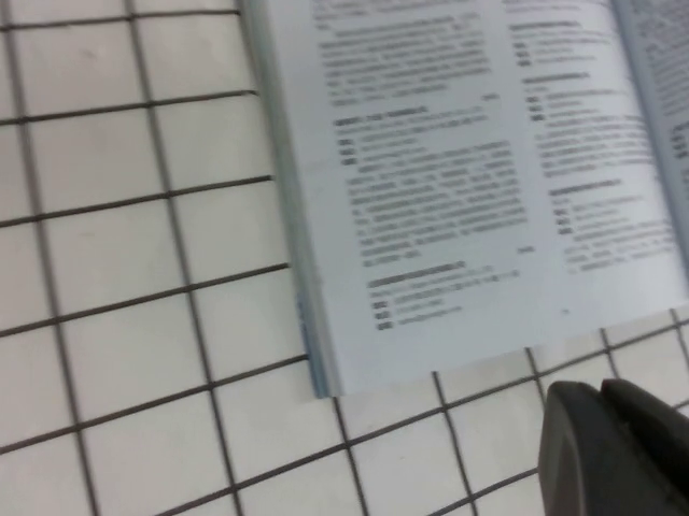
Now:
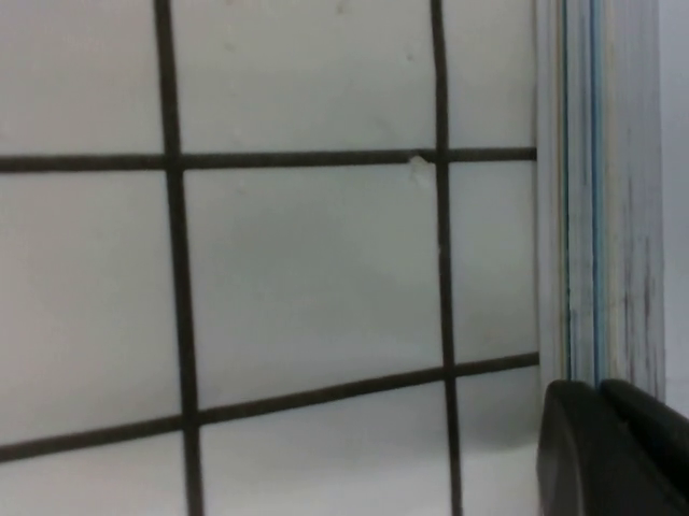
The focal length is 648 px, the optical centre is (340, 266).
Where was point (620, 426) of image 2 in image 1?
on the gripper
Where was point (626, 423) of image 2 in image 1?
on the gripper
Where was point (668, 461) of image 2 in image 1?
on the gripper
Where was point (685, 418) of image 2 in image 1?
on the gripper
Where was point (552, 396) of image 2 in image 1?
on the gripper
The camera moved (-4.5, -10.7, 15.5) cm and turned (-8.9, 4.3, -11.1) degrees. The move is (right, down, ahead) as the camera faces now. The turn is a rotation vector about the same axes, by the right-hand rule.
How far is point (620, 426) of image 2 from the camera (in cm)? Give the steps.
Match in image 1: it moves with the camera, so can't triangulate
Depth by eye ≈ 9.3 cm
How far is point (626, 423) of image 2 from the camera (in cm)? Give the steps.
Match in image 1: it moves with the camera, so can't triangulate
Depth by eye ≈ 9.5 cm
